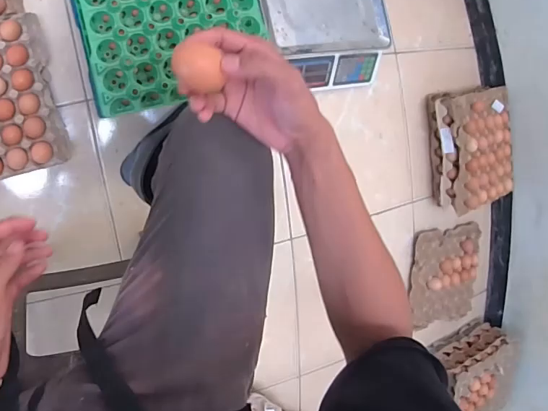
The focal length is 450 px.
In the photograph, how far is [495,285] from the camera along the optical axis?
4.683 ft

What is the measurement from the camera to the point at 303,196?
0.421 m

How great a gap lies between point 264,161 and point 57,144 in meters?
0.490

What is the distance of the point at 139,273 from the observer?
431 mm

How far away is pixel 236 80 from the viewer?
15.61 inches

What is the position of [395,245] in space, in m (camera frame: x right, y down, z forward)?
(0.355, 0.109, 1.237)

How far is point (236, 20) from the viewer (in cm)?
66.6

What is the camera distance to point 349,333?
1.384 ft

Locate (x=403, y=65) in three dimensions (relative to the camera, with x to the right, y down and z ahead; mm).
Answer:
(381, -370, 1159)

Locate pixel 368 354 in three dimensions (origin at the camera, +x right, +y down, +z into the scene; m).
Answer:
(0.090, 0.126, 0.373)

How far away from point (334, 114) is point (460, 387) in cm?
86.9

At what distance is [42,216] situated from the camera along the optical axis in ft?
2.677

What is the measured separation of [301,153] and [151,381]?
0.821ft

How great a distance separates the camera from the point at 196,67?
0.330 meters

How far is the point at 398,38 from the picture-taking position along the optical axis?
116.6 cm
